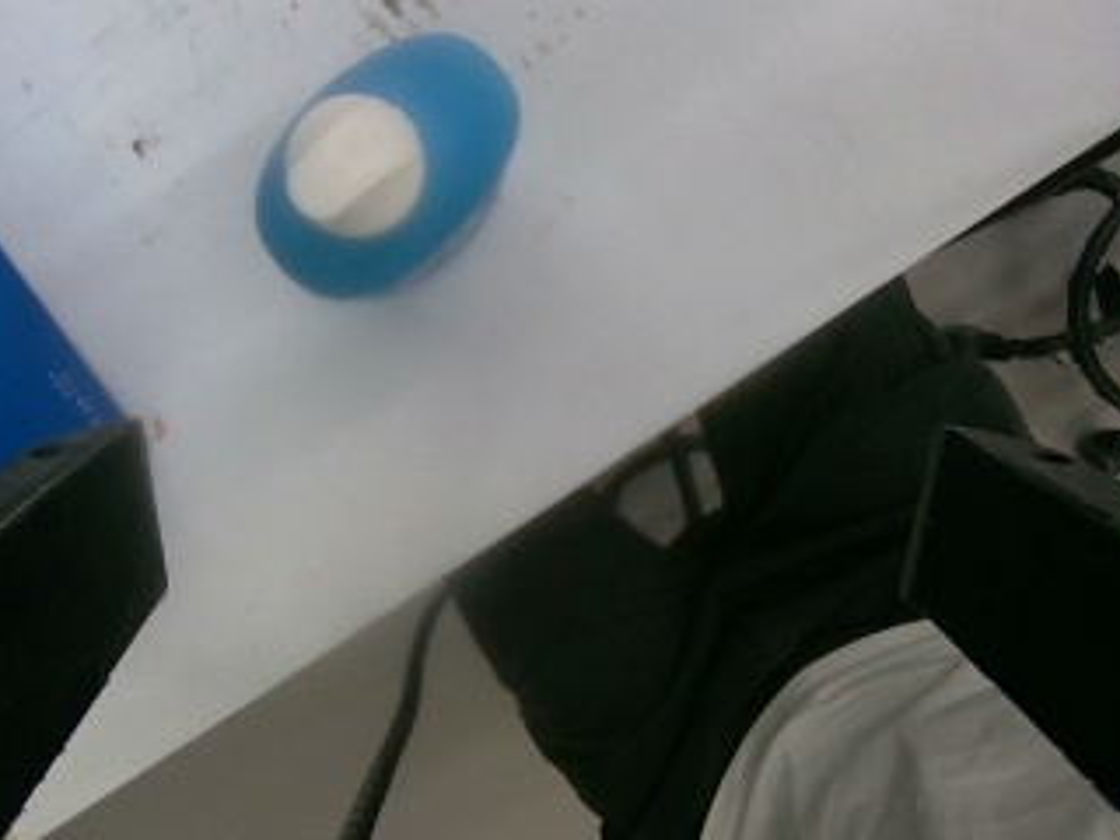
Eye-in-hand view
Edge to edge, how wide is the white cap? Use millimetres. Roughly is fine. Answer: around 33mm
What's the depth to the white cap? Use millimetres. Roughly is fine. Answer: around 174mm
